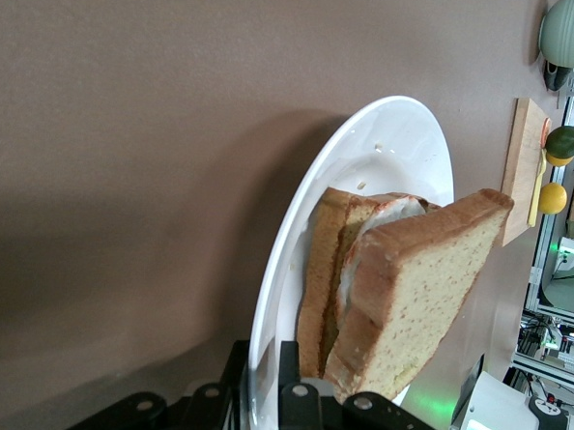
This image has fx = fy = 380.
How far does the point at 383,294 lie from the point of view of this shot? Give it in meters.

roughly 0.15 m

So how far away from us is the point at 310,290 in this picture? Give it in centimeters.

roughly 19 cm

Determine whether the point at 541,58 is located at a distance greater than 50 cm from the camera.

yes

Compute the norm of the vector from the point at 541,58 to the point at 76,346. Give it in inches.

roughly 33 in

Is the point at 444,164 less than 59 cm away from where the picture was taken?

yes

